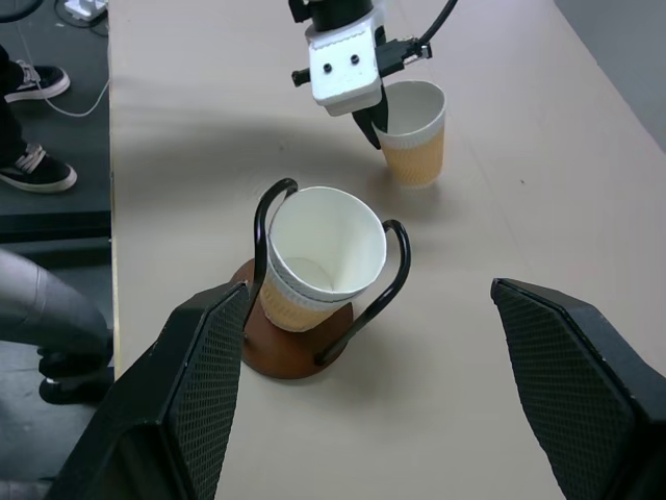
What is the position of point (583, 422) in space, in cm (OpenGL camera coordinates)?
(4.4, -2.9, -6.9)

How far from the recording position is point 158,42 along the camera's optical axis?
44.2 centimetres

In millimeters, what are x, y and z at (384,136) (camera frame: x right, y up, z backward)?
(54, 107, -381)

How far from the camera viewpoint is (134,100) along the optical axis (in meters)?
0.394

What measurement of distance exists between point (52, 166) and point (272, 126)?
98.2 cm

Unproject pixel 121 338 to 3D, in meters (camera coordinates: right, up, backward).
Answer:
(-0.146, -0.062, -0.289)

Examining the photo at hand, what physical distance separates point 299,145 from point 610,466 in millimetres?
396

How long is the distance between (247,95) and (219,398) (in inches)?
16.37

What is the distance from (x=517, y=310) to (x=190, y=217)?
1.004 feet

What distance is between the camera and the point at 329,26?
0.944 ft

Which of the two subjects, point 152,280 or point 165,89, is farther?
point 165,89

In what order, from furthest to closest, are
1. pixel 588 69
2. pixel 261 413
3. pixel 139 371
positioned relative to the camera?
pixel 588 69 > pixel 261 413 > pixel 139 371

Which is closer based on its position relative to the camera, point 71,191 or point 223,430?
point 223,430

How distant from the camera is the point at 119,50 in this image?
1.378ft

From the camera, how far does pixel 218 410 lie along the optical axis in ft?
0.254

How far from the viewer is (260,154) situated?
1.331 feet

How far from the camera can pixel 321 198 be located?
0.262 m

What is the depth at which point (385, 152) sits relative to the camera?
1.342 feet

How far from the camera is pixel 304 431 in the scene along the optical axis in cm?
29.6

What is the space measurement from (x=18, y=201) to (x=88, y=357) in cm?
69.2

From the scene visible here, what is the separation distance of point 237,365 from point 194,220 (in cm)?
27.9

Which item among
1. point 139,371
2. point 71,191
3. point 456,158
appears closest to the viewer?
point 139,371

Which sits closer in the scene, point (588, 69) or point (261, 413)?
point (261, 413)
